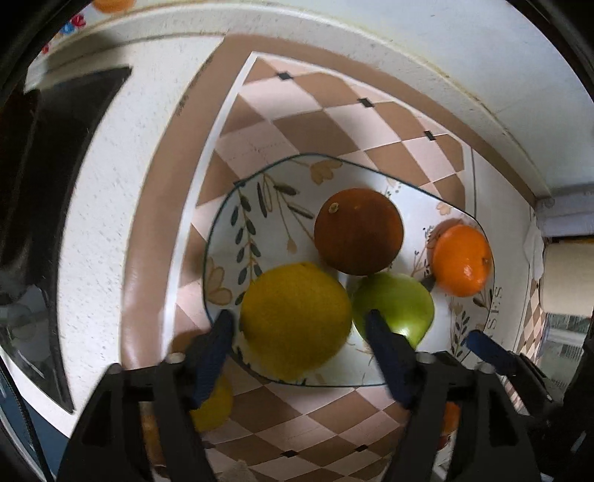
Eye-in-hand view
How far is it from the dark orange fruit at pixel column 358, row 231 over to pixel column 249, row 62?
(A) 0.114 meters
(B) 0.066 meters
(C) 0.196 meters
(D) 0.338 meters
C
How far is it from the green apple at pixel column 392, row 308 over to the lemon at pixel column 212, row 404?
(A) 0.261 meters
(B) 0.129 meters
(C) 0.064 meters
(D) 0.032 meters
B
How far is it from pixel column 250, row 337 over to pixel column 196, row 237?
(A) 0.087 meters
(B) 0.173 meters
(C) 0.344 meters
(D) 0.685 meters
A
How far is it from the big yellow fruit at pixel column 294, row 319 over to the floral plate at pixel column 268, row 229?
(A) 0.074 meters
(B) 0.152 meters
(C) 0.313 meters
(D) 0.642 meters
A
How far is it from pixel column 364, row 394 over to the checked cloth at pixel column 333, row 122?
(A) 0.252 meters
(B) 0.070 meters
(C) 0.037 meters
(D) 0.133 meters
A
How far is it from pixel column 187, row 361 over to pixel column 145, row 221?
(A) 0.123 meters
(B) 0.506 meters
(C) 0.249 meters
A
